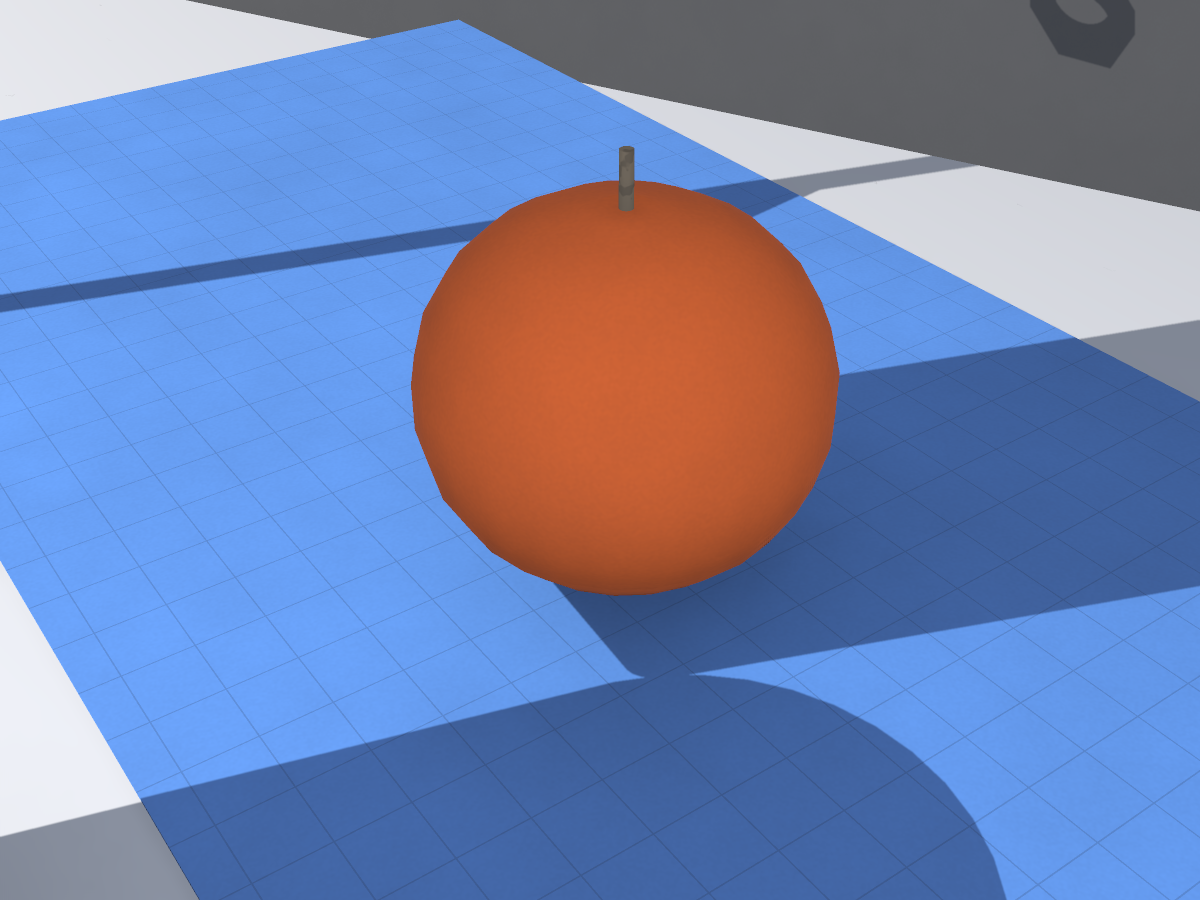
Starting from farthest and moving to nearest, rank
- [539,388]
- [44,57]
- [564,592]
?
[44,57] → [564,592] → [539,388]

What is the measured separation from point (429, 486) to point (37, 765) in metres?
0.092

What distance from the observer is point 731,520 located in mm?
230

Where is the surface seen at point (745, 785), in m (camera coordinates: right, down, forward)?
(0.023, 0.052, 0.225)

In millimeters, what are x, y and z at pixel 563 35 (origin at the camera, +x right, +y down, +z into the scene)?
(-20, -225, 789)

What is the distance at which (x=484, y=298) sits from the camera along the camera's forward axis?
0.230 m

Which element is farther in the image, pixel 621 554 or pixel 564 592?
pixel 564 592

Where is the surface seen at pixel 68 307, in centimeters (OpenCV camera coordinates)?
(-12.8, -3.4, 34.9)

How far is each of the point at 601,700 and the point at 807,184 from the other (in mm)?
213

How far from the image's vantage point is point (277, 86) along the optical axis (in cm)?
47.0

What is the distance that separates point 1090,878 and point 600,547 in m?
0.087

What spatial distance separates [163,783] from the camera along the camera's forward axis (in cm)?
22.5

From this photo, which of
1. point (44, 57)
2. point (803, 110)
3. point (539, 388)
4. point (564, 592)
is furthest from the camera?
point (803, 110)

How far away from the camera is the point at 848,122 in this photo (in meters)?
0.729

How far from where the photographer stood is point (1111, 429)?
0.305 m

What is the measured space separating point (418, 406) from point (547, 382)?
0.032 m

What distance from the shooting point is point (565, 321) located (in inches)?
8.71

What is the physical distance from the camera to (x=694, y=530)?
0.229 meters

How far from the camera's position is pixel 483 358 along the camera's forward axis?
226 mm

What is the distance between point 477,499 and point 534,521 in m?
0.011

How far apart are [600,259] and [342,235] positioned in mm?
172

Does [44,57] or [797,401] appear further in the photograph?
[44,57]

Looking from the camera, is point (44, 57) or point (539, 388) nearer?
point (539, 388)
